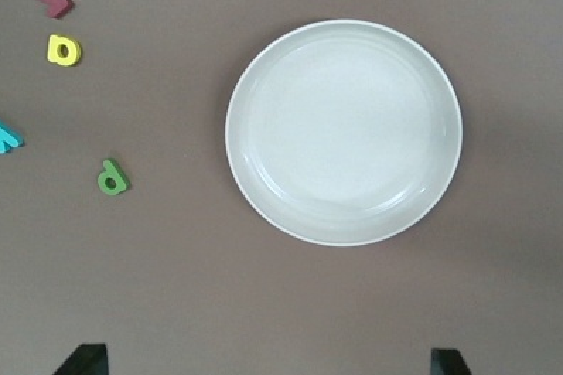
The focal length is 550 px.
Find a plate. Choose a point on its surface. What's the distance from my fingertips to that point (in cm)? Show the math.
Where the fingertips would meet: at (274, 360), depth ≈ 16.4 cm
Plate: at (343, 122), depth ≈ 47.6 cm
Ahead = object depth - fingertip depth = 47.6 - 16.4 = 31.2 cm
Right of the fingertips ≈ 3.9 cm
Down from the fingertips ≈ -9.3 cm
Straight-line distance = √(ahead² + right² + down²) = √(31.2² + 3.9² + (-9.3)²) = 32.8 cm
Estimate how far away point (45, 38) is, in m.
0.47
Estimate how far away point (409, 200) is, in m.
0.49
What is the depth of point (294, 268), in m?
0.53
